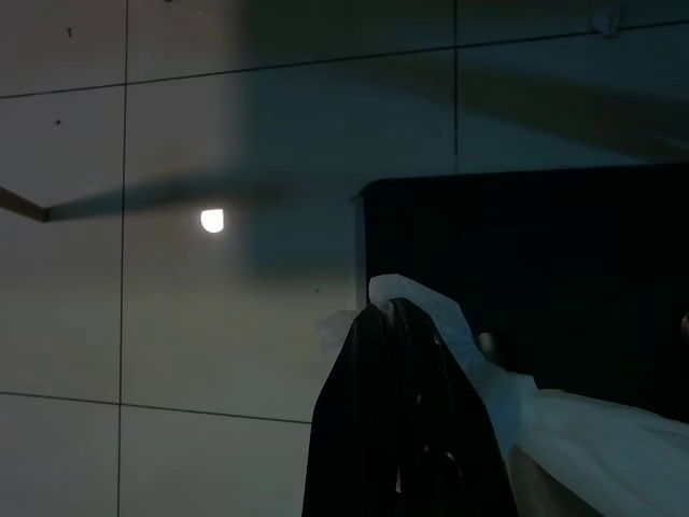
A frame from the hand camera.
closest between the point at (125, 233) and the point at (441, 25) = point at (441, 25)
the point at (110, 228) depth value (cm) = 80.5
closer: the point at (398, 301) or the point at (17, 45) = point at (398, 301)
measured depth of the point at (214, 417) (cm) = 74.9
camera-to-point at (157, 143) distance (cm) = 78.4
